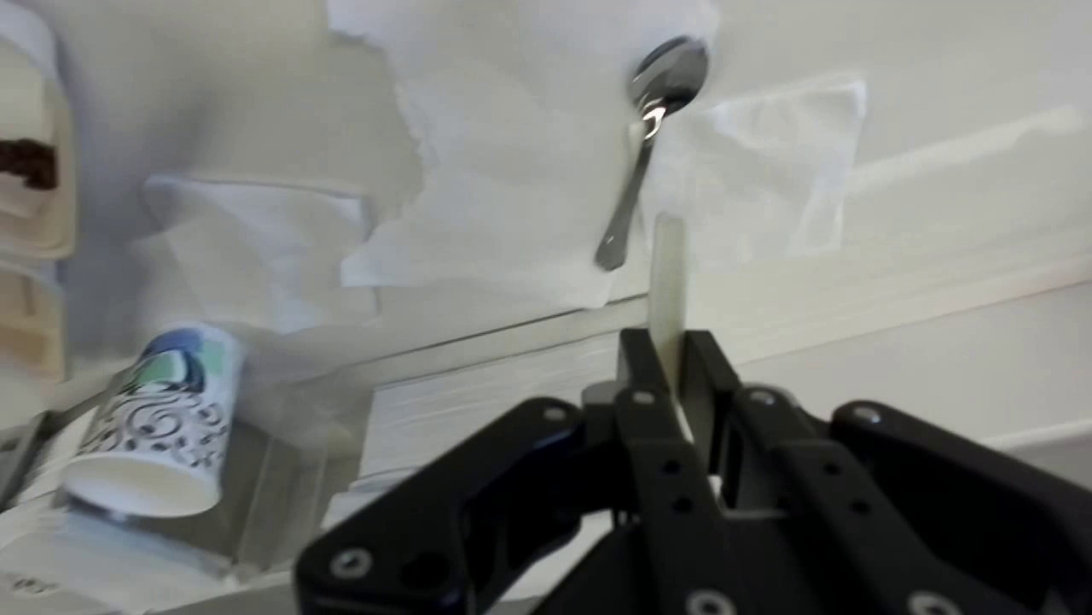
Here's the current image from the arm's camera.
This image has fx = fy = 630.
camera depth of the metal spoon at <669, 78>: 30.2cm.
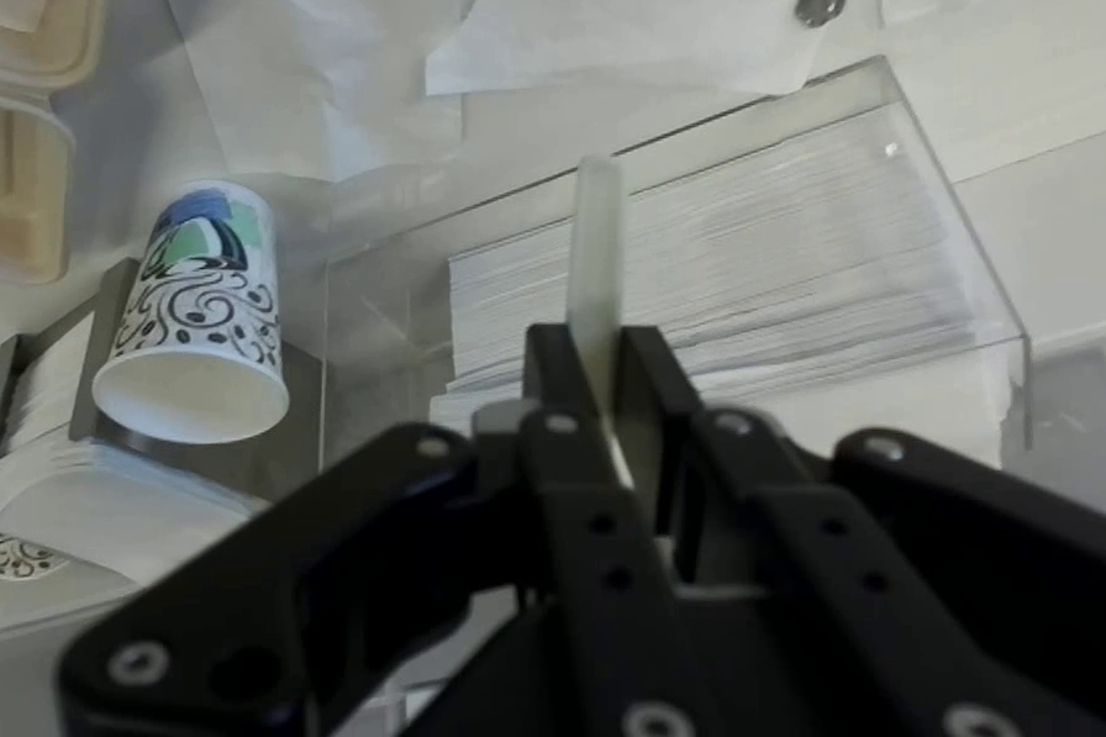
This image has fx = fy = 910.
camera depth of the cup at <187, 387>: 42.2cm.
